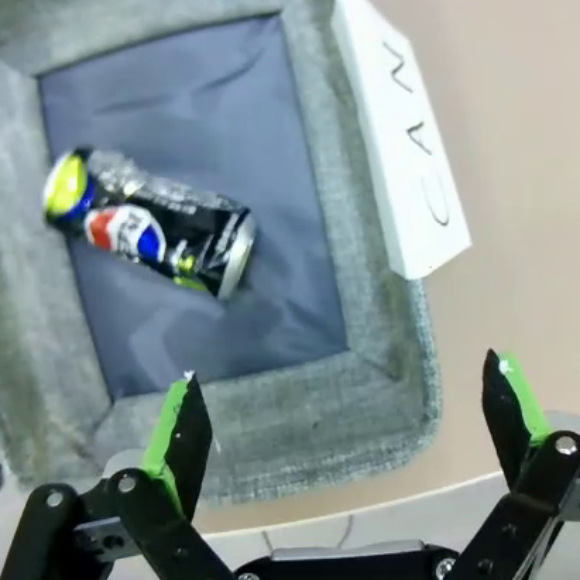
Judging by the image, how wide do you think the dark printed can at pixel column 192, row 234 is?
4.8 cm
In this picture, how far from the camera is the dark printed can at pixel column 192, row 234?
26.3 cm
